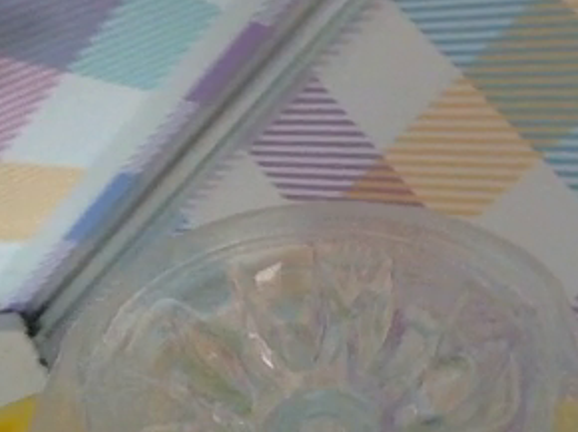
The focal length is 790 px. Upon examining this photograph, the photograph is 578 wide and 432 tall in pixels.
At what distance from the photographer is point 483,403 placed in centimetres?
7.4

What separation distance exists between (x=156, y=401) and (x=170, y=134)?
60.0 cm

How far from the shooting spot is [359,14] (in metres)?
0.62

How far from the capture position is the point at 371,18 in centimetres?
61.7

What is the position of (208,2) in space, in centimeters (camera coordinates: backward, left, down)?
(-55.6, 5.8, -15.4)

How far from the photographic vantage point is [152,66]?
577 millimetres

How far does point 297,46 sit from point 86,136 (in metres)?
0.18

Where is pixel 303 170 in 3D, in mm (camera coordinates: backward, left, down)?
(-646, -13, -38)

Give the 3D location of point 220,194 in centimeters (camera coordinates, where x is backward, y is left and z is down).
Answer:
(-68.7, 5.9, -2.0)

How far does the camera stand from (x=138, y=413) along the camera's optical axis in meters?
0.08

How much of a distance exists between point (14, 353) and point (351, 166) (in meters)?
0.33

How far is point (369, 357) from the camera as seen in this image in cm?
8.0

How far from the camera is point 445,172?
23.07 inches

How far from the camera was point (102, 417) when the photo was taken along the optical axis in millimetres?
78

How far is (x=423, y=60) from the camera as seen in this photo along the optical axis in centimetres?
59.5

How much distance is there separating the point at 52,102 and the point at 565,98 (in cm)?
35.9

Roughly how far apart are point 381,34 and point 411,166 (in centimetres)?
10.8
